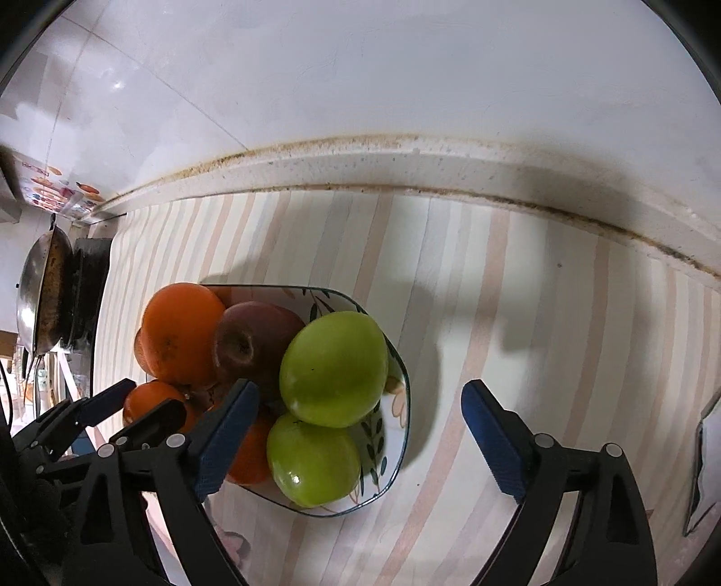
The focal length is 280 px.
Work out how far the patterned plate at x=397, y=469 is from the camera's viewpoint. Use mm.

Approx. 133 millimeters

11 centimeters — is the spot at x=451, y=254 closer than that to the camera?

No

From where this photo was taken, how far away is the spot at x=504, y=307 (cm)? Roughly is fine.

Approx. 15 centimeters

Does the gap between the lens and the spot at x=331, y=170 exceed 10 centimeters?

Yes

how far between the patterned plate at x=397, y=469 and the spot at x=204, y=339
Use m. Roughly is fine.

Approx. 0.14 meters

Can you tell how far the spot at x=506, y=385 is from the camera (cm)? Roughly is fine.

Approx. 15 centimeters

